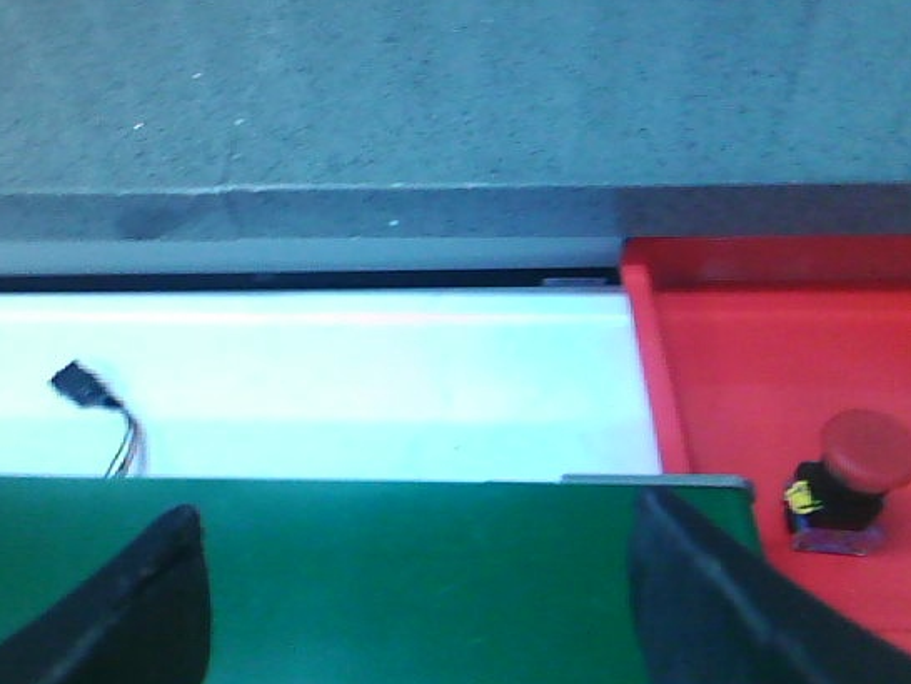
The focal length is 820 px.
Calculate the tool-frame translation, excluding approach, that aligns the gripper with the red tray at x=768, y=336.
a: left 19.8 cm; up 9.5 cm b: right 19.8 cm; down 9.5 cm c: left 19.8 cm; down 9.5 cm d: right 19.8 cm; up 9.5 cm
b
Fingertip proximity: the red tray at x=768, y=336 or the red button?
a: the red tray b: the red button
b
